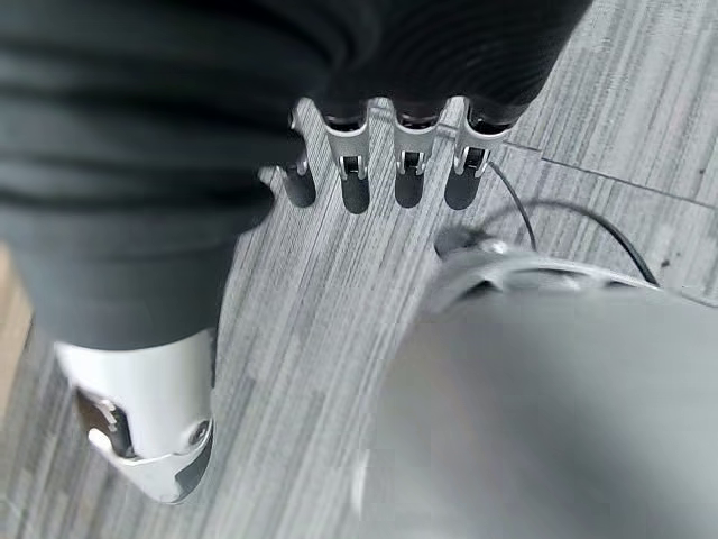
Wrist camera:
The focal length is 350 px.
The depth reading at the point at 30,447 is 0.709 m.
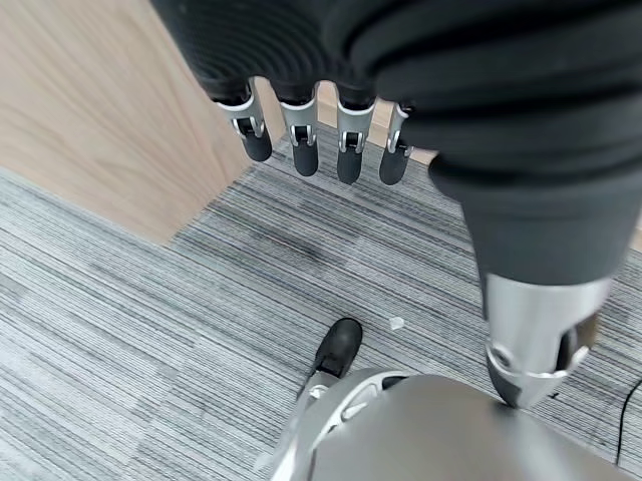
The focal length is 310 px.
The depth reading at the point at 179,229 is 0.589 m.
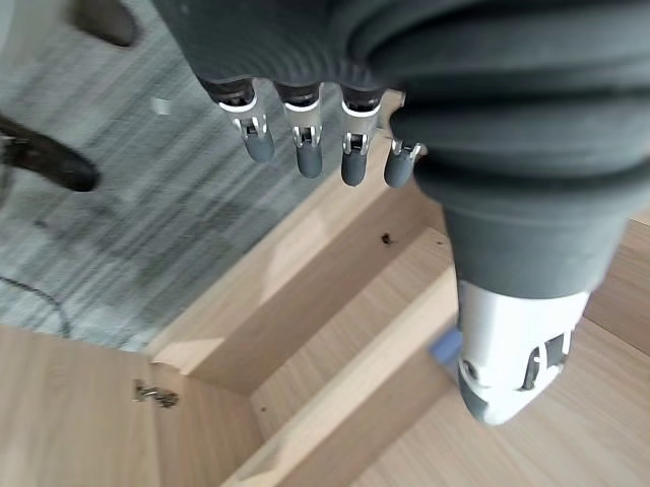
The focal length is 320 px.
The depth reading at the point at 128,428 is 0.590 m.
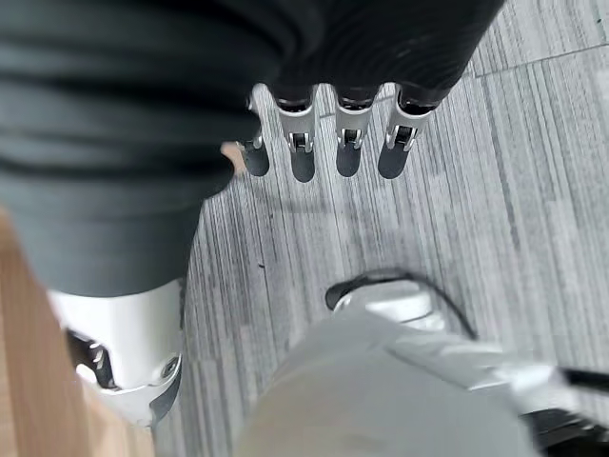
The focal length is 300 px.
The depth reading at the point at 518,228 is 0.545 m.
